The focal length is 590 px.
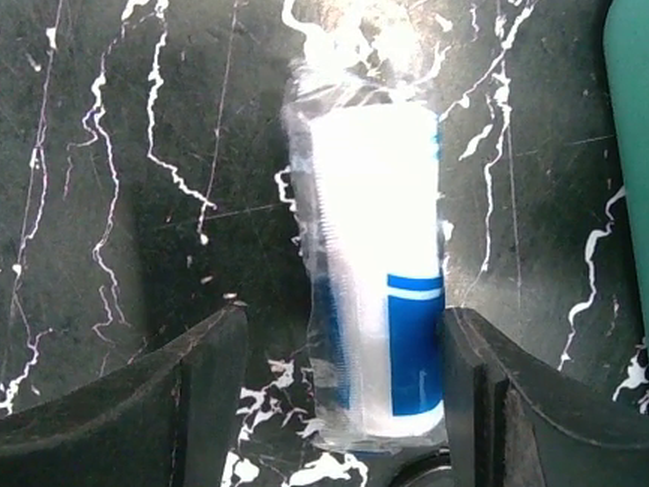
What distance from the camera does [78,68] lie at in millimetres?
144

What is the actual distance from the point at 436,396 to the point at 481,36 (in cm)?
9.4

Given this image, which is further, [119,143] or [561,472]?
[119,143]

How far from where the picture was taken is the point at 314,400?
0.582 feet

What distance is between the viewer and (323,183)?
137mm

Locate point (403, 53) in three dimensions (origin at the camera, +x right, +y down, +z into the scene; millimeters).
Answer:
(20, -48, 150)

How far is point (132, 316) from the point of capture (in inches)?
6.50

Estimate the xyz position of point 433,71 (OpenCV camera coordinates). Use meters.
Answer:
(0.029, -0.045, 0.152)

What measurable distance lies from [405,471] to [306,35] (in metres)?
0.137

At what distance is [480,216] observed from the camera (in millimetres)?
166

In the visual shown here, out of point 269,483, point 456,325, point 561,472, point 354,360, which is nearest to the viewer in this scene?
point 561,472

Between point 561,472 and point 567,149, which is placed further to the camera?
point 567,149

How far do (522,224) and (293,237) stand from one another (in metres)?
0.066

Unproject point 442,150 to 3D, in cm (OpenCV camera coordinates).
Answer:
(3.2, -2.5, 15.9)

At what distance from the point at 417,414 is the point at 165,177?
0.088 m

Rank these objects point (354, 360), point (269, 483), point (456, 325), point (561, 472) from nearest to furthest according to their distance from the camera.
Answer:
point (561, 472)
point (456, 325)
point (354, 360)
point (269, 483)

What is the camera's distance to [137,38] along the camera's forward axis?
14.3cm

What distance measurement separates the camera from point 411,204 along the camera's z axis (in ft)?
0.439

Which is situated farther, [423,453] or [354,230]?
[423,453]

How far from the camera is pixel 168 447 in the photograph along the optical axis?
0.297 feet

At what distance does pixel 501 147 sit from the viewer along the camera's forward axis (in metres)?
0.160

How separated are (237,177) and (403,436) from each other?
0.080 meters
